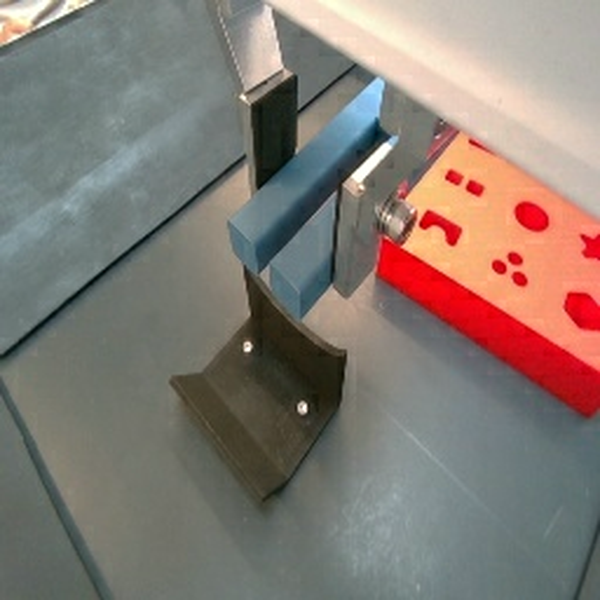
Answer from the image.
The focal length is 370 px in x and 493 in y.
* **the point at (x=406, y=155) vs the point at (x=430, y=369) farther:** the point at (x=430, y=369)
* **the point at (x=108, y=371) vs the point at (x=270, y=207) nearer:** the point at (x=270, y=207)
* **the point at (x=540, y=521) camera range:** 30.4 cm
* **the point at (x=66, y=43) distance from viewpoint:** 42.5 cm
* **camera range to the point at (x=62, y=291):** 41.4 cm
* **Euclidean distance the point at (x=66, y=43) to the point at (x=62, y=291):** 22.0 cm
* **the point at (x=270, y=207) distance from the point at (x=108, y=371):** 31.3 cm
